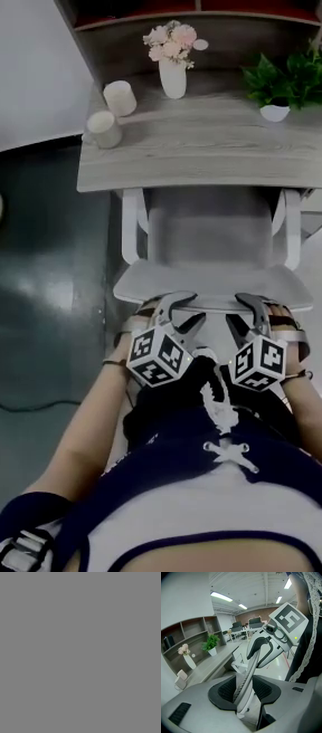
- For the log: distance between the point at [252, 650] and the point at [244, 611] in cm?
- 593.4 centimetres.
- I want to know how far the point at [252, 650] is from the camera. Answer in cm.
- 15.5 centimetres.
- Does the point at [212, 614] appear closer to the camera than the point at [244, 611] in this picture?
- Yep.
- What's the 3D distance the point at [283, 654] to the point at [273, 665] in cm?
- 61.3 centimetres.
- Depth to the point at [201, 674], please. Answer in cm.
- 32.2 centimetres.
- From this vantage point, how far off is the point at [251, 667] in cm?
- 11.4 centimetres.
- depth from camera for the point at [283, 654]
Answer in cm.
- 121.2 centimetres.
- How far would I have to move to get from the point at [212, 614] to the point at [251, 667] in a straight line in cm?
- 109.3 centimetres.
